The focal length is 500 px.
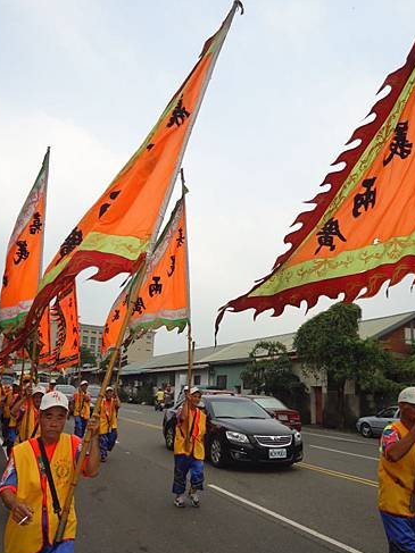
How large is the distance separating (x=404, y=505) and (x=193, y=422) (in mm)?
4061

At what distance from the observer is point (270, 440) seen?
403 inches

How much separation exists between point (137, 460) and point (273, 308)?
862cm

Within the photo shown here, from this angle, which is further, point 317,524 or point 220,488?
point 220,488

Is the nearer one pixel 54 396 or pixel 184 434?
pixel 54 396

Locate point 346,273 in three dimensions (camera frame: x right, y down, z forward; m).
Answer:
(1.15, -0.03, 4.19)

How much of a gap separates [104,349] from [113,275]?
17.6 feet

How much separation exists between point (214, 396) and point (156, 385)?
38.5 meters

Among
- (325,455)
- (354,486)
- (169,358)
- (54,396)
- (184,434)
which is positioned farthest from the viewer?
(169,358)

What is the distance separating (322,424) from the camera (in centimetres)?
2760

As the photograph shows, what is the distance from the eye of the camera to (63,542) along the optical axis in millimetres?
3146

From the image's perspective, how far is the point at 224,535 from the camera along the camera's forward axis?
5.99 m

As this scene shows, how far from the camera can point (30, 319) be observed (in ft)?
15.5

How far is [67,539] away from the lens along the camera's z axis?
3.18 metres

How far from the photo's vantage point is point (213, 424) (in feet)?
36.1

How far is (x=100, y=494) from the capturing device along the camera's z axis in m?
8.16

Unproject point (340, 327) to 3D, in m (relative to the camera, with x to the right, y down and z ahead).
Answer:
(6.52, 2.51, 24.74)

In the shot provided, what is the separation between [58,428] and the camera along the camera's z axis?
340 centimetres

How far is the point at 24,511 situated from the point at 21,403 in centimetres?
494

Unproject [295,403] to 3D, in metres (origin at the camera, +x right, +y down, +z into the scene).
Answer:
(5.23, 7.62, 30.05)

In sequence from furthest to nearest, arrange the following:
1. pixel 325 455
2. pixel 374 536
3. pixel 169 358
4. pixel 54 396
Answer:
pixel 169 358, pixel 325 455, pixel 374 536, pixel 54 396

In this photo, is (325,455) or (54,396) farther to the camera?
(325,455)

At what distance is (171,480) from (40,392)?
355 centimetres
